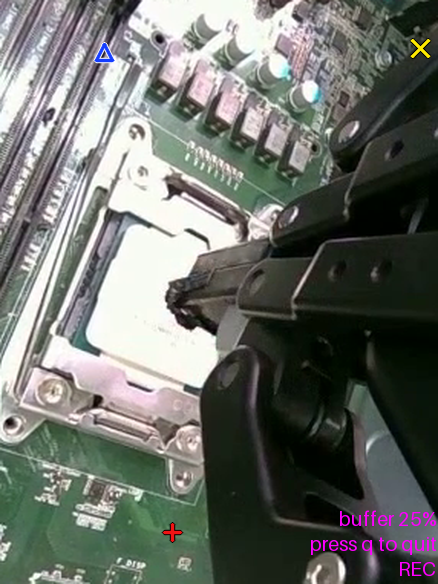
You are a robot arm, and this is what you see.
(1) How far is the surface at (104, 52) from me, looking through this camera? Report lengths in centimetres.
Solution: Approximately 18.8 cm.
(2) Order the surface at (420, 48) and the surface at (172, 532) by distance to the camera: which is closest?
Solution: The surface at (420, 48).
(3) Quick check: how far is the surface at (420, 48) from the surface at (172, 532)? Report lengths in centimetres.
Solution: Approximately 15.5 cm.
